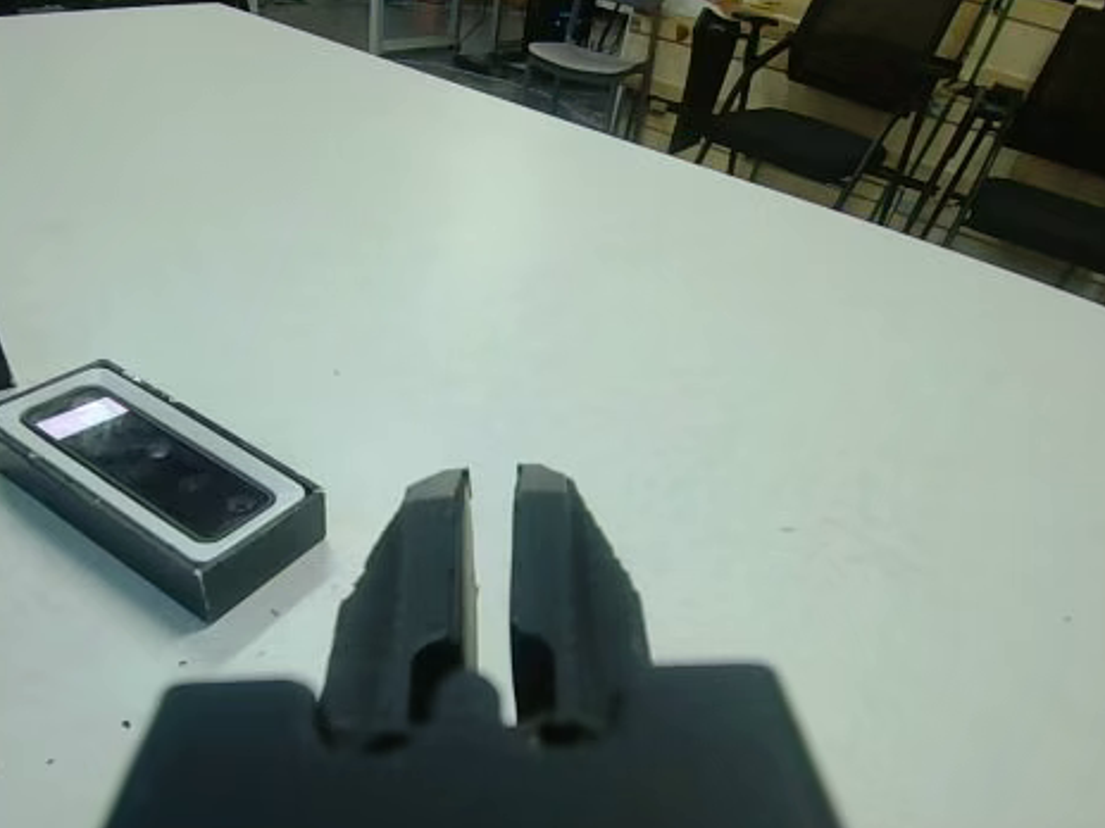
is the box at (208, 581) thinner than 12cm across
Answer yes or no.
Yes.

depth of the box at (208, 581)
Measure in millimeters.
195mm.

